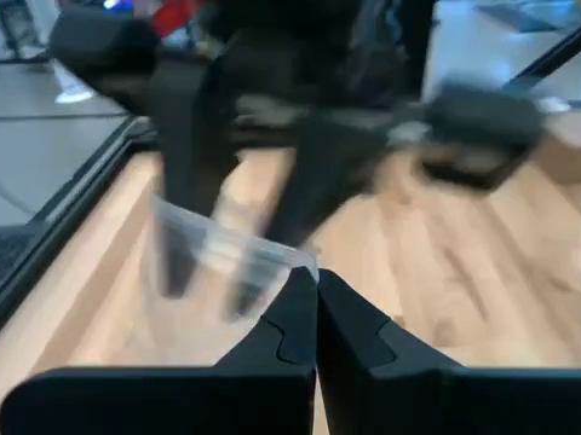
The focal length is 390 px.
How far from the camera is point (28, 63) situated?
12.455ft

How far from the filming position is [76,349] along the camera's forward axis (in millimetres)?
325

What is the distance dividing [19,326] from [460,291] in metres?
0.403

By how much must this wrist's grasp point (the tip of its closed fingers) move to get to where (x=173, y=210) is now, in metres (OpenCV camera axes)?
(-0.051, -0.023, 0.034)

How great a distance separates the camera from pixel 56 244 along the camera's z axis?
427mm

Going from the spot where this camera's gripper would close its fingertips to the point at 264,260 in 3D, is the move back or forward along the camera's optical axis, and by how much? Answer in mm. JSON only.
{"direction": "forward", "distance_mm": 26}

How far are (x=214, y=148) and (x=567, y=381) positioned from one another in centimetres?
14.2

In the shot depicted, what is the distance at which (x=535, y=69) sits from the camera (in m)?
0.524

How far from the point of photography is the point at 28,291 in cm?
37.9

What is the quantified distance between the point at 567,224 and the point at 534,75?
0.218 m

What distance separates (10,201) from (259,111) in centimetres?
219.8

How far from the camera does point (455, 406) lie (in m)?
0.037

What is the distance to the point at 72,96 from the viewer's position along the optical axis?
2.973 metres

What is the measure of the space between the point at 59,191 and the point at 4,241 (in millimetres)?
1409

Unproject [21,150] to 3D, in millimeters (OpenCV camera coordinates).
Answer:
(-1647, -410, 2338)

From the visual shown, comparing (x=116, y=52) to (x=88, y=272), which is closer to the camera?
(x=116, y=52)

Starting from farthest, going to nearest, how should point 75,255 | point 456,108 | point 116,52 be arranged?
point 75,255 > point 116,52 > point 456,108

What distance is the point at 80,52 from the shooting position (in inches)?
5.76

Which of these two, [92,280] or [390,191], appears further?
[390,191]

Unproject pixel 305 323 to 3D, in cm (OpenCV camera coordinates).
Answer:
(0.3, 1.9, 7.2)

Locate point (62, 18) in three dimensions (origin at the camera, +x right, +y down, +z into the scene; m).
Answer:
(-0.091, -0.079, 0.153)

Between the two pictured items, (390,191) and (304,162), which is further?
(390,191)

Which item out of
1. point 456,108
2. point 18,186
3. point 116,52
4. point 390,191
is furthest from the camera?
point 18,186

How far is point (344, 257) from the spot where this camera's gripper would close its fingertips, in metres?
0.298

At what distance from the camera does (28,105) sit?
2945mm

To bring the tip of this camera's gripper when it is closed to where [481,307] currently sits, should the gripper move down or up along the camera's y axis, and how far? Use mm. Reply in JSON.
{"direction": "down", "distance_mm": 59}

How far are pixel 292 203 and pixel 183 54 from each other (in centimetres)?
7.3
